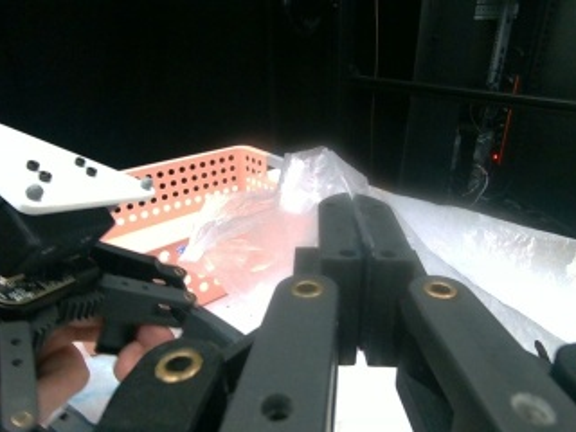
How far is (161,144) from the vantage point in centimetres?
120.5

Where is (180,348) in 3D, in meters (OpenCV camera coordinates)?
(-0.016, 0.020, 0.062)

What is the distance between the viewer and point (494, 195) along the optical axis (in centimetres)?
190.6

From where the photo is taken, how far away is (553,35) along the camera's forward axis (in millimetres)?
1565

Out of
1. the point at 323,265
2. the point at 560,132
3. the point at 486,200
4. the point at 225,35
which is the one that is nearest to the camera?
the point at 323,265

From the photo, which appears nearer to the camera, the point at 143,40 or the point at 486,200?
the point at 143,40

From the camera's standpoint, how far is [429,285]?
0.240ft

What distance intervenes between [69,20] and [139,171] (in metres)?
0.70

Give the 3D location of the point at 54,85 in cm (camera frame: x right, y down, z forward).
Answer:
(-56.0, -31.5, 98.7)

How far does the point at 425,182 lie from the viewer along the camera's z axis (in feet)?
5.39

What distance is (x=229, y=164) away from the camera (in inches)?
22.91

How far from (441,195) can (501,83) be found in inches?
24.59

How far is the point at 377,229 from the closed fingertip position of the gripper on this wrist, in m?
0.02

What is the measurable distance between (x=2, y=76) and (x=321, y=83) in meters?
0.97

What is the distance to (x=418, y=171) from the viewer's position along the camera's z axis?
1584 mm

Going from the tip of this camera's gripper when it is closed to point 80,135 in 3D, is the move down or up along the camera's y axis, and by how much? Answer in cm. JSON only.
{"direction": "up", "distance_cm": 21.4}

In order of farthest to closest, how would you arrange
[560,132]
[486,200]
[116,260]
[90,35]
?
[486,200], [560,132], [90,35], [116,260]

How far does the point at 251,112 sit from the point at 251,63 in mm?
158

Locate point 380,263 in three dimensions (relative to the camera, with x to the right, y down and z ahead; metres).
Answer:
(0.019, 0.010, 0.078)

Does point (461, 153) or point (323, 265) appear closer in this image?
point (323, 265)

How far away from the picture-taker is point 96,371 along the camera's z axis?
316 millimetres

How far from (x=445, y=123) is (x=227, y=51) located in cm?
92.7

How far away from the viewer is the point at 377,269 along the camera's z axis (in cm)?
7.8

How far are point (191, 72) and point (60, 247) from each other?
1.12 meters

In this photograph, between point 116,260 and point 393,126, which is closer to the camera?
point 116,260

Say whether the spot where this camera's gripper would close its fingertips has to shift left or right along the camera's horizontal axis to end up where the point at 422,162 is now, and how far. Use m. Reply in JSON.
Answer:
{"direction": "right", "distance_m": 0.536}

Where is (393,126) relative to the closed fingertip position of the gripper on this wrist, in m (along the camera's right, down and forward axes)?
(0.385, -0.346, 1.355)
